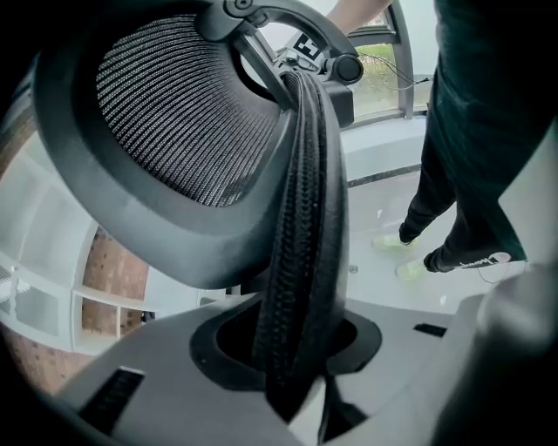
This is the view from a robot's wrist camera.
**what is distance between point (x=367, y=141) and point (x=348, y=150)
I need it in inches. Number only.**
6.9

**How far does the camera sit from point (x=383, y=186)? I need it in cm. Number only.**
104.0

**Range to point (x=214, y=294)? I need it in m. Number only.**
0.481

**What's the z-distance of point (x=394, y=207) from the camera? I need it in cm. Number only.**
95.3

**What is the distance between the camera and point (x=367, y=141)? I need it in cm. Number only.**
83.2

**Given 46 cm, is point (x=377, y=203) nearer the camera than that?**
nope

